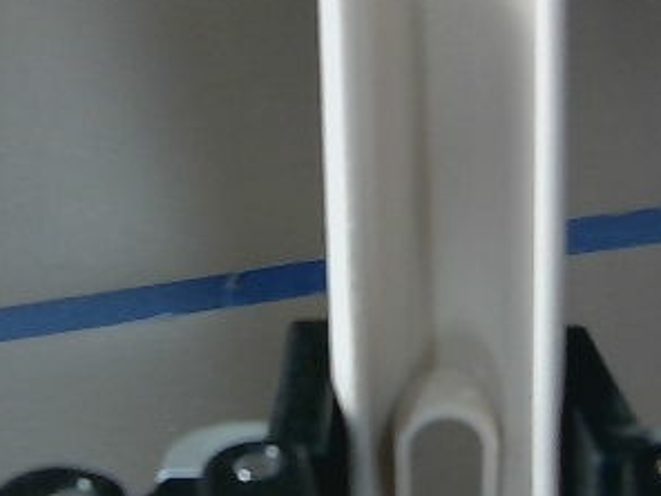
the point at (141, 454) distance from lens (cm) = 28.2
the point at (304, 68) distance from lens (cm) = 24.6
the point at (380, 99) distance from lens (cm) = 14.5
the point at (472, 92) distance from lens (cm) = 14.9
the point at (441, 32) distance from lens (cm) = 14.8
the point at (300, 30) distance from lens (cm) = 24.3
